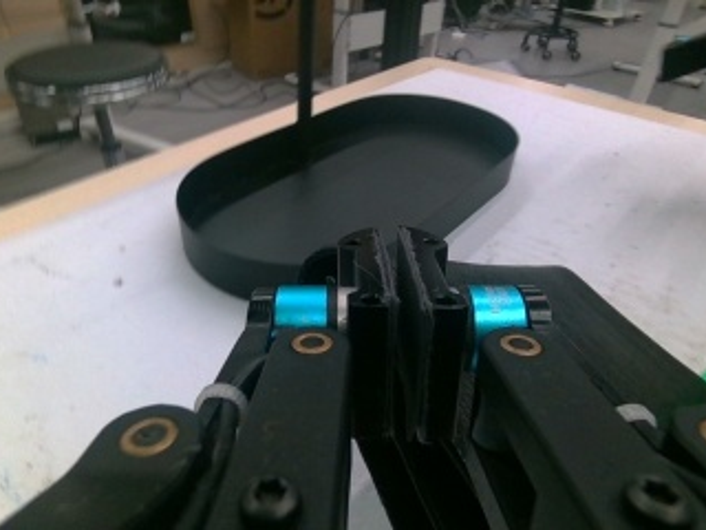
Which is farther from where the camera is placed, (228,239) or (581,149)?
(581,149)

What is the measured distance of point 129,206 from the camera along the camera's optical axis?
33.7 cm

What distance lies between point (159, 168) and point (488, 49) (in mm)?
3258

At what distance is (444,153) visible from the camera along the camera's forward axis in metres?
0.426

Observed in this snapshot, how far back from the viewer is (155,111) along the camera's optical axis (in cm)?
216.3

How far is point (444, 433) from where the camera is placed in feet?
0.285

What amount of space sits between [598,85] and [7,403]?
10.183 ft

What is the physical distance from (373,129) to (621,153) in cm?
23.0

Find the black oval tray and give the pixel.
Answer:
[208, 244]

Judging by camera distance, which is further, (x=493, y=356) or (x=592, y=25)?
(x=592, y=25)

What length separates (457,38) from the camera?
3.334 m

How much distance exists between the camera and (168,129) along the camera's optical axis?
79.79 inches

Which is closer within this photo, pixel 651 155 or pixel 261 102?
pixel 651 155

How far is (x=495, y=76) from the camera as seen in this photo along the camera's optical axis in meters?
0.637

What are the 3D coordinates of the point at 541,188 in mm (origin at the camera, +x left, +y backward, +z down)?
(-150, -382, -61)

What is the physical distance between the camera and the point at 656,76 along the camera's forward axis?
2.353m

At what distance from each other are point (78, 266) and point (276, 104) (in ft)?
7.115

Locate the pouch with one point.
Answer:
(585, 321)

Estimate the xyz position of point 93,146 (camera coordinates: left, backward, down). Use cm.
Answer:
(99.7, -181.9, -45.4)
